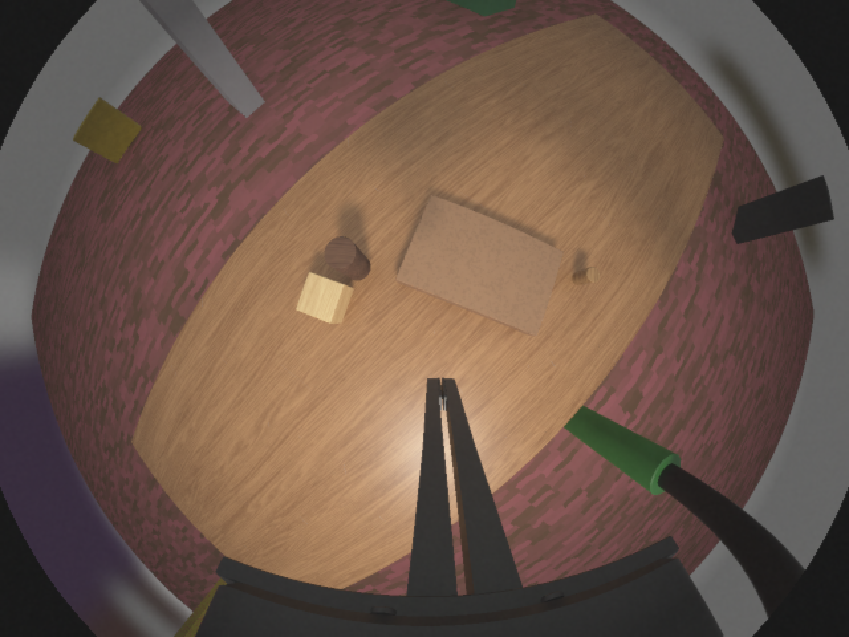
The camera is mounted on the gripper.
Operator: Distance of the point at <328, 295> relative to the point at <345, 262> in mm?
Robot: 57
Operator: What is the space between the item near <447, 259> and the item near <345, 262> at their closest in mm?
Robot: 39
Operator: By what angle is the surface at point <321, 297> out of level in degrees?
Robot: 0
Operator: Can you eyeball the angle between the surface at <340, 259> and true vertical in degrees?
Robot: 89
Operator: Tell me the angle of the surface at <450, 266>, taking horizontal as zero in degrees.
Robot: 0
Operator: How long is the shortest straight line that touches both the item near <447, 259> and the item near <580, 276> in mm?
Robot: 35
